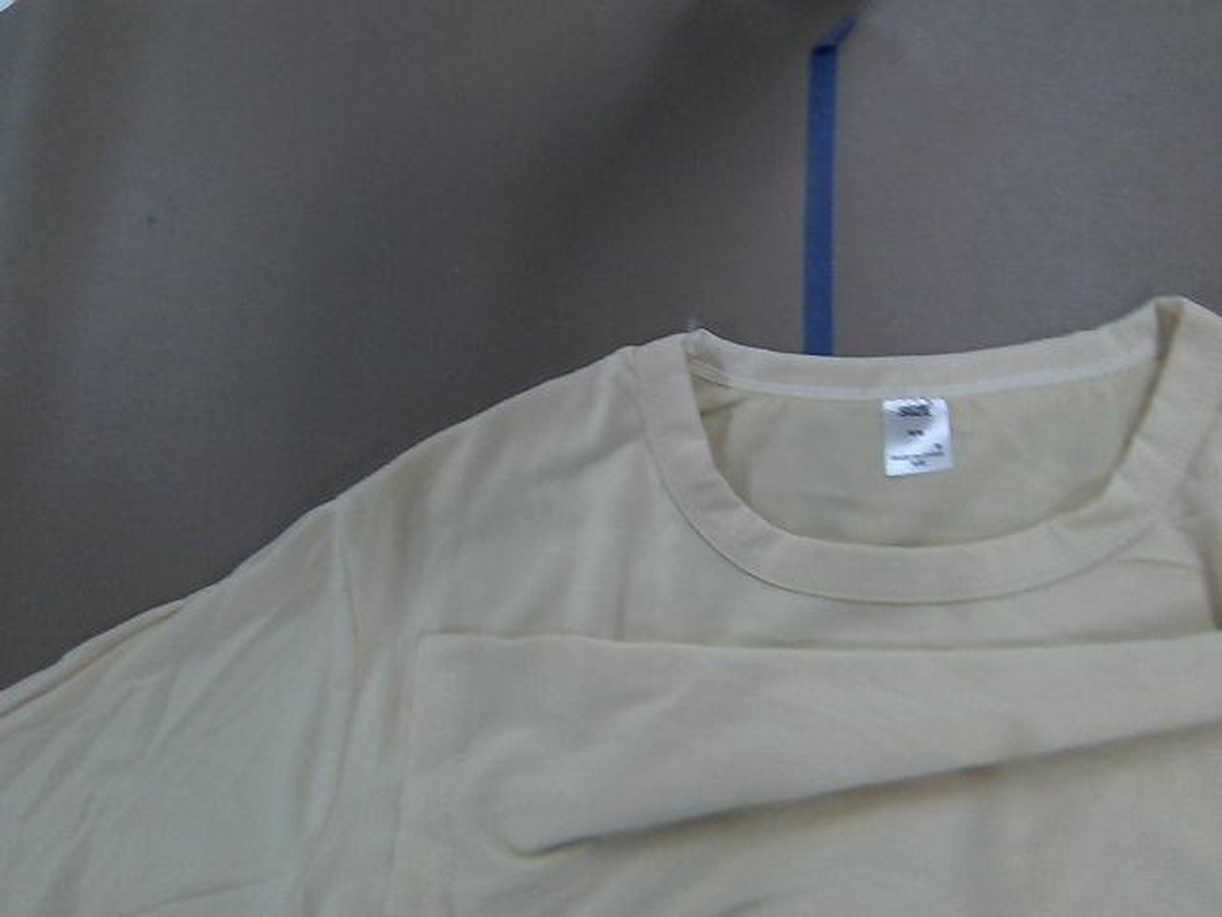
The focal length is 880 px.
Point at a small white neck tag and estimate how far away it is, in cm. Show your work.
Location: (913, 421)
Endpoints: (916, 398), (918, 472)
Span in the image = √((918 - 916)² + (472 - 398)²) = 74 px
Physical span ≈ 2.5 cm
Depth = focal length × physical span / span in the image = 880 × 2.5 / 74 = 29.7 cm
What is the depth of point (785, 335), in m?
0.311
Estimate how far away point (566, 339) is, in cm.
32.7
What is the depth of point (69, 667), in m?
0.326
